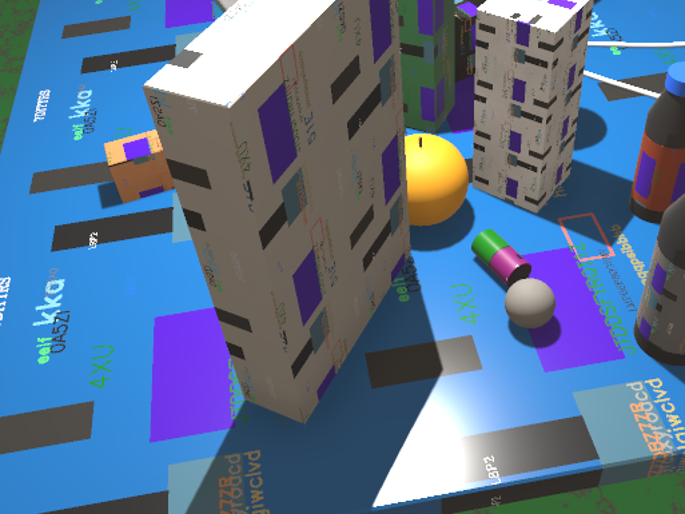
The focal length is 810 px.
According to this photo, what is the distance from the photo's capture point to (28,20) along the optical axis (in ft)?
8.811

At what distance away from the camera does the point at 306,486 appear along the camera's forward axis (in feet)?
1.872

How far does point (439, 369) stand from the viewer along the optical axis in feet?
2.058

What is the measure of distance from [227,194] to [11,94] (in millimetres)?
2190

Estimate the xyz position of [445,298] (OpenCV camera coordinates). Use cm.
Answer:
(8.7, 3.5, 67.6)

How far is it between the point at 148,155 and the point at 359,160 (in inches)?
11.50

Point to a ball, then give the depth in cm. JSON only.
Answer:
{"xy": [529, 303], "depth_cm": 61.9}

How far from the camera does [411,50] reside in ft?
2.513

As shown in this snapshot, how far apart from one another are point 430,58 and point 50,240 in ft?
1.318

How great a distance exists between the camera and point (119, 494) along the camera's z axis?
58.1 centimetres

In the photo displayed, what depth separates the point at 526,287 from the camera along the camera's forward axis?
624mm

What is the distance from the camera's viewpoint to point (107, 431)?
618 mm

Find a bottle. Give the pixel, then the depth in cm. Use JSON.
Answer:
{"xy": [669, 142], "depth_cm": 64.7}

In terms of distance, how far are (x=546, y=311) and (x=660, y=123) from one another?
18.1cm

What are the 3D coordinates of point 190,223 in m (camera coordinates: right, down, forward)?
(-0.091, -0.020, 0.487)

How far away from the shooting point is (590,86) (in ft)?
2.820

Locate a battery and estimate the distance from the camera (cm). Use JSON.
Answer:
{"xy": [501, 258], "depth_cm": 66.8}
